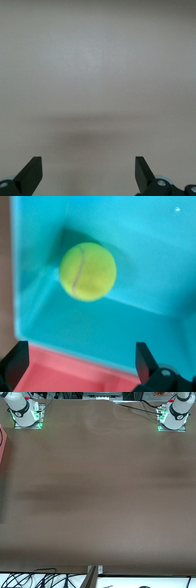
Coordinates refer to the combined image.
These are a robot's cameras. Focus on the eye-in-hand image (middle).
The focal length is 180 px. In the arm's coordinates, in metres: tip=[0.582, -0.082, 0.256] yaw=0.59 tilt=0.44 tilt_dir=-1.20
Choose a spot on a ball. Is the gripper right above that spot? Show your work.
Ball: pixel (87, 272)
Where the gripper would land: (92, 293)
Error right in the picture ≈ -0.006 m
Error up in the picture ≈ 0.027 m
Picture right, in the arm's axes = (cos(yaw), sin(yaw)) = (cos(0.59), sin(0.59)) = (0.831, 0.556)
Picture up, in the arm's axes = (-sin(yaw), cos(yaw)) = (-0.556, 0.831)
Move = error right × picture right + error up × picture up = -0.006 × (0.831, 0.556) + 0.027 × (-0.556, 0.831) = (-0.020, 0.019) m
Target = tip + move = (0.582, -0.082) + (-0.020, 0.019) = (0.562, -0.063) m
Distance to move = √((-0.020)² + 0.019²) = 0.028 m
Lined up (within 0.02 m)? 0.028 ≥ 0.02, so no
